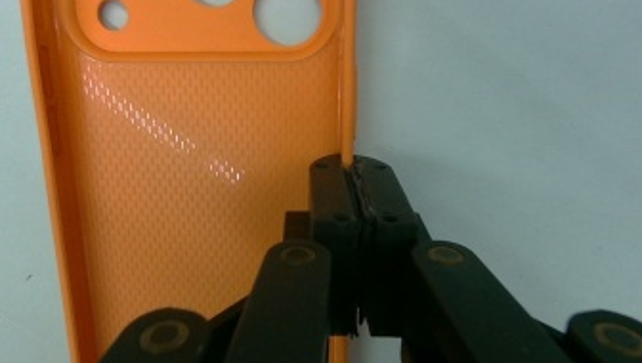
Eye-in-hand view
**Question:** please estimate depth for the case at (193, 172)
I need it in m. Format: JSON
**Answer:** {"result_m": 0.093}

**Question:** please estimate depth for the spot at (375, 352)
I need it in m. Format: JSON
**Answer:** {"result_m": 0.117}

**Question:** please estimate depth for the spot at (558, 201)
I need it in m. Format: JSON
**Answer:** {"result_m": 0.116}

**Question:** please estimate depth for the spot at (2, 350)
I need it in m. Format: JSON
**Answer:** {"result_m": 0.124}

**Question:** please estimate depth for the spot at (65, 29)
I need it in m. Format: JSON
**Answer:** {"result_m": 0.084}

